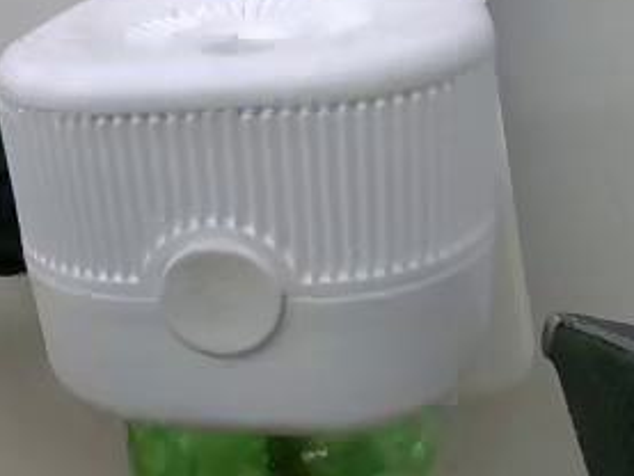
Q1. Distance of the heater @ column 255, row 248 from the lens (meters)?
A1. Depth: 0.087 m.

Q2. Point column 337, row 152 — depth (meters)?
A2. 0.085 m, roughly.

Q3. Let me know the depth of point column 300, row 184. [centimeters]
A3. It's 8.6 cm away.

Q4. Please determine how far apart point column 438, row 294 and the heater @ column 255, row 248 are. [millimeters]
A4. ~21 mm

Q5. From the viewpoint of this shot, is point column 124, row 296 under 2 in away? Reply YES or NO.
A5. NO

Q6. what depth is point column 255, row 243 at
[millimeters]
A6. Somewhere near 86 mm.

